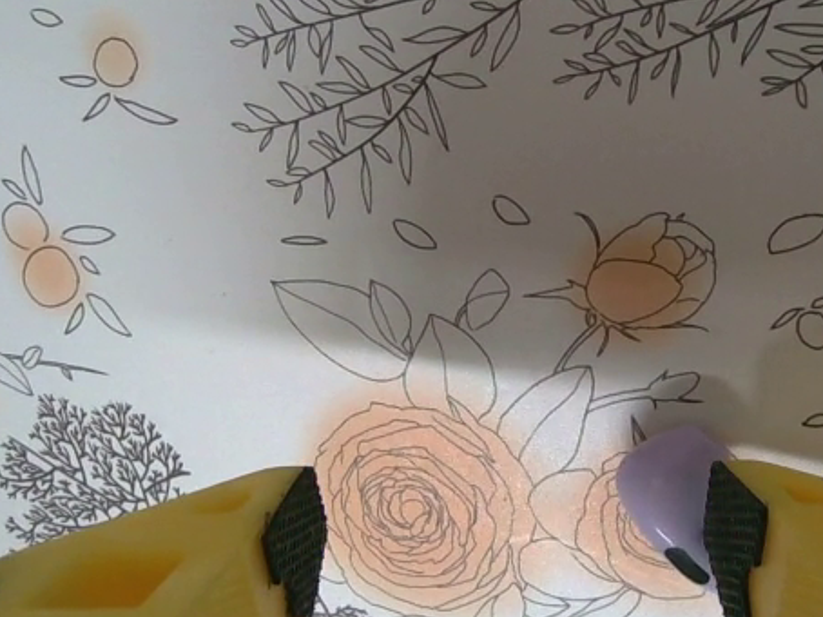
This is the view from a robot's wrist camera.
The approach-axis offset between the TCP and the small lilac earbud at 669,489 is 0.7 centimeters.
